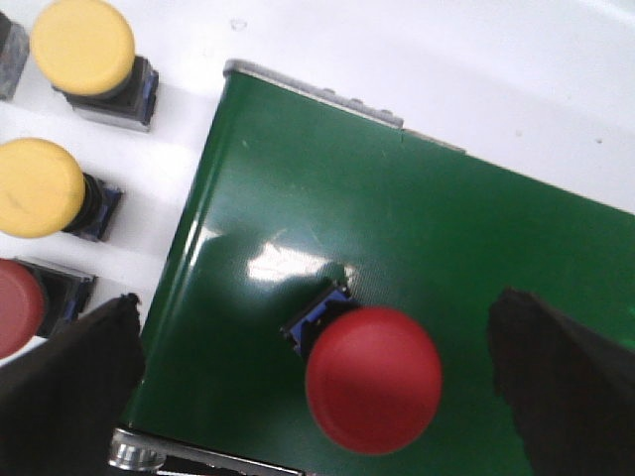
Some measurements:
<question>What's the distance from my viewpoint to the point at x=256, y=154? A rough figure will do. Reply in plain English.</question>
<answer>About 20 centimeters from the camera.</answer>
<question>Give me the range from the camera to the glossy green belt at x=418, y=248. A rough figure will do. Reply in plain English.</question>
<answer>That's 21 centimeters.</answer>
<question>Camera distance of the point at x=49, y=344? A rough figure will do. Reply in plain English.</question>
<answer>Around 8 centimeters.</answer>
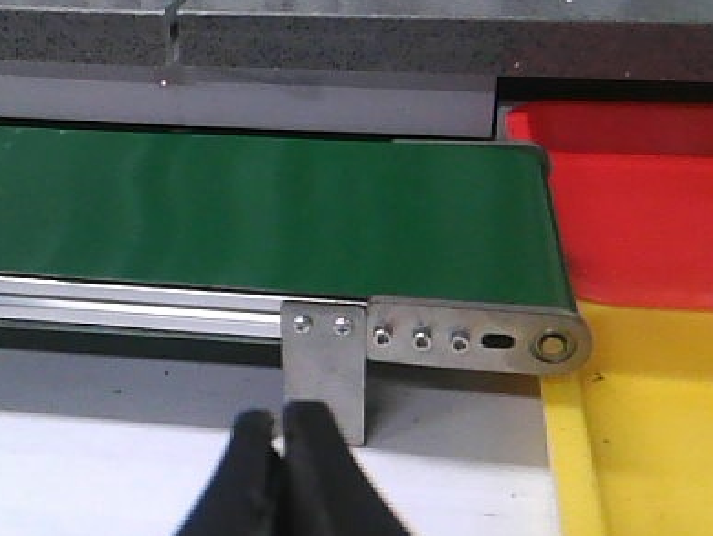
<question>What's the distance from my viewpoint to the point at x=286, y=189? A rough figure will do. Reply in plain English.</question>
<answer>About 42 centimeters from the camera.</answer>
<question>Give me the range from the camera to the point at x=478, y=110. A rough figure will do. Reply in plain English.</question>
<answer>That's 64 centimeters.</answer>
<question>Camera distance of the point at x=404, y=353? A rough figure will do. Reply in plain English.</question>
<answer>Around 34 centimeters.</answer>
